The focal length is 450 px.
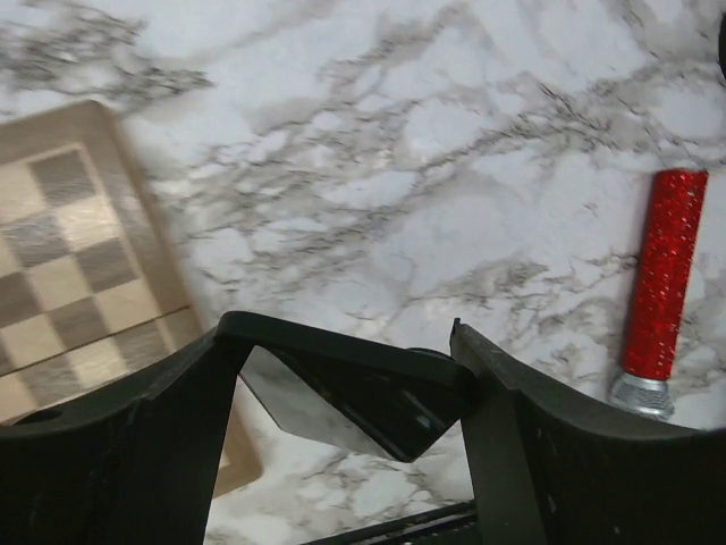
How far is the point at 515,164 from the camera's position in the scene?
1.214 ft

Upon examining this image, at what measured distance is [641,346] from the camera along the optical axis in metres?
0.393

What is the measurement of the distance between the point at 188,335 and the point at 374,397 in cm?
21.5

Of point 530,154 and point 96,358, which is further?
point 530,154

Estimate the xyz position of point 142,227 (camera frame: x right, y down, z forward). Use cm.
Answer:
(-14.8, -3.3, 29.2)

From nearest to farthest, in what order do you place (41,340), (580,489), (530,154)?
(580,489)
(41,340)
(530,154)

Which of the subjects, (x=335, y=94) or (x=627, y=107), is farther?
(x=627, y=107)

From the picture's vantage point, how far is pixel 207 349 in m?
0.117

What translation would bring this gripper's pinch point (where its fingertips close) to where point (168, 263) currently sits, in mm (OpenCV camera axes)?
(-127, -28, 150)

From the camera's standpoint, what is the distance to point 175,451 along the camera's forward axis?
0.313ft

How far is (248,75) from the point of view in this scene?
31.5cm

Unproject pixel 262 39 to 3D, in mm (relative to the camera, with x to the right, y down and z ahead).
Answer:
(-74, -170, 314)

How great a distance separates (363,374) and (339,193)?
9.37 inches

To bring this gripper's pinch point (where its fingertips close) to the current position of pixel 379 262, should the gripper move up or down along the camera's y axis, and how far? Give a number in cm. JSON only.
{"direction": "up", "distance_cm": 3.1}

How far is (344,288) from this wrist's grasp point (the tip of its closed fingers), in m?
0.206

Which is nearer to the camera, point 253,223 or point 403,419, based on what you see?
point 403,419

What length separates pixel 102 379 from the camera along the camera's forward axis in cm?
30.1

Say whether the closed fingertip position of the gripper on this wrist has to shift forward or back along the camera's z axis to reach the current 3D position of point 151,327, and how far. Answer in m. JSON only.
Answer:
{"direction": "forward", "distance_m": 0.153}

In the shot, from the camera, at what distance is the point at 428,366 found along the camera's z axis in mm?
119

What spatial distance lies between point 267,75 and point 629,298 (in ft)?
1.220

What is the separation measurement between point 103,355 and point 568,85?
0.415 m

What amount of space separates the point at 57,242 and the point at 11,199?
0.116 feet

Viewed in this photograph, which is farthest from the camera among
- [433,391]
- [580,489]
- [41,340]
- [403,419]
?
[41,340]

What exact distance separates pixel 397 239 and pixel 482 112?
4.84 inches

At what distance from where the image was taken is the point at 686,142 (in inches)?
15.90

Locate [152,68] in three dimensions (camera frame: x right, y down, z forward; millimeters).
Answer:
(-146, -143, 301)

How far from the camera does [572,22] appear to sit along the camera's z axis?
36.2cm
